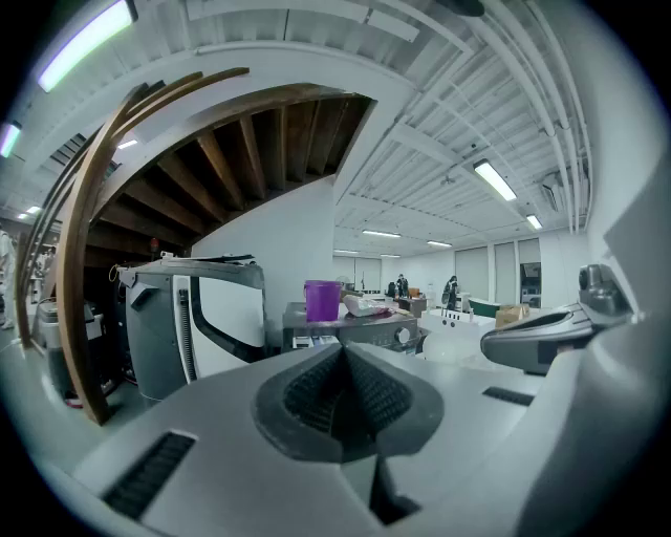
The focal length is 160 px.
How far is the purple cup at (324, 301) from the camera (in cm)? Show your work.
Real size ≈ 14.1 cm
Edges: (305, 301), (339, 301)
Apparent size = 339 − 305 = 34 px
Depth = focal length × real size / apparent size = 160 × 14.1 / 34 = 66.4 cm
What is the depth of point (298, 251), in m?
1.993
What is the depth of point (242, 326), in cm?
61.0
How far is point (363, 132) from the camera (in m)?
1.215
